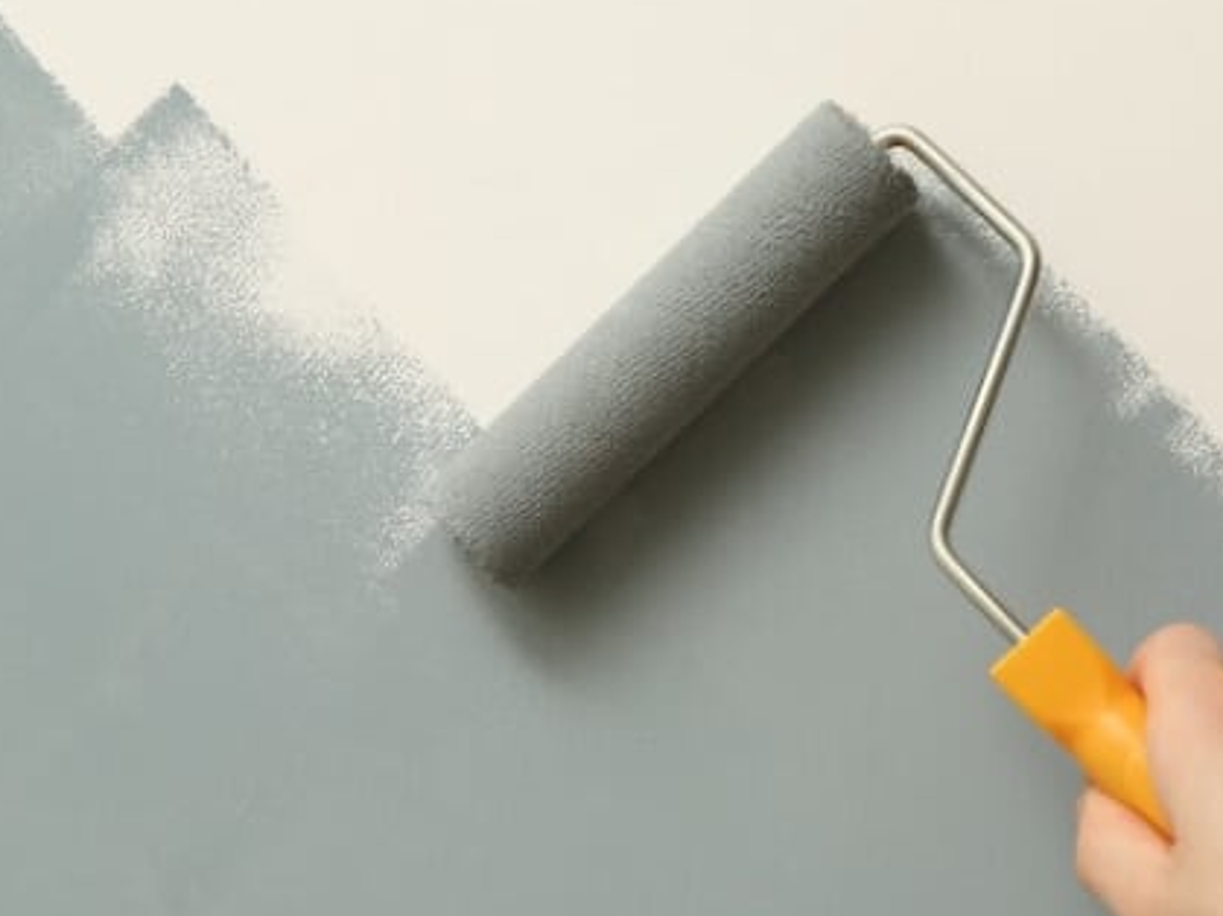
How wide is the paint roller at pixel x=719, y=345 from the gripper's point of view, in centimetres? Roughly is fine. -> 19 centimetres, roughly.
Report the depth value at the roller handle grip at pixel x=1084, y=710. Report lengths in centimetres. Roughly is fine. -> Approximately 82 centimetres.
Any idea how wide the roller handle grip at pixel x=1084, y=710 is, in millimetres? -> Close to 24 millimetres.
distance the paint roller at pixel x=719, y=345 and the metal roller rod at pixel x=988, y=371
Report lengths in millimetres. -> Approximately 78 millimetres.
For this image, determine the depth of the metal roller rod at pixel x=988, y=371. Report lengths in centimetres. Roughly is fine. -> Maybe 88 centimetres.
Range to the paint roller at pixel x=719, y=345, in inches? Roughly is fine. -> 34 inches from the camera.
